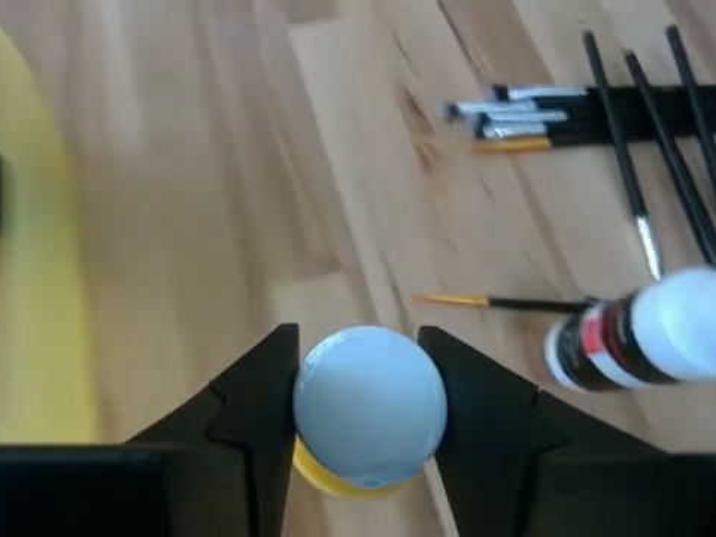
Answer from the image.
versus the bottle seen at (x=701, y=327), the white cap seen at (x=370, y=390) in camera depth: closer
In the photo, the bottle appears, relative to the white cap seen at (x=370, y=390), more to the right.
